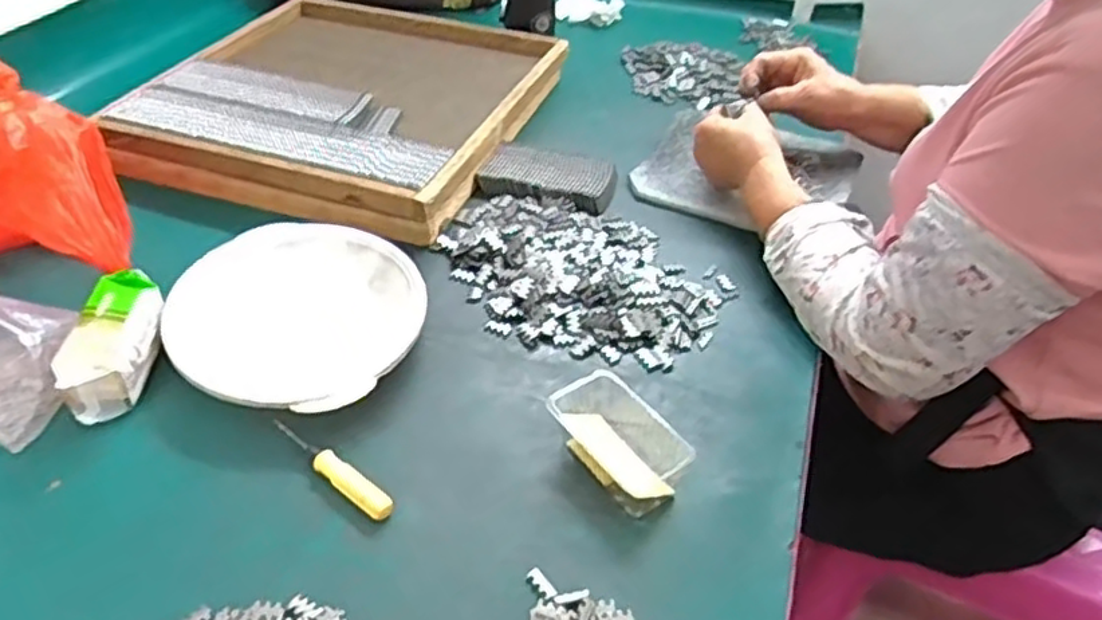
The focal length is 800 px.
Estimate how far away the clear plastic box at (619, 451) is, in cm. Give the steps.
Opposite edges: (565, 386), (674, 495)
Actual size ≈ 10.9 cm
Apparent size = √((674 - 565)² + (495 - 386)²) = 154 px
Distance from the camera = focal length × actual size / apparent size = 800 × 10.9 / 154 = 56.6 cm
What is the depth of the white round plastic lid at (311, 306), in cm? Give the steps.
Opposite edges: (160, 314), (426, 314)
Actual size ≈ 21.8 cm
Apparent size = 426 - 160 = 266 px
Distance from the camera = focal length × actual size / apparent size = 800 × 21.8 / 266 = 65.6 cm
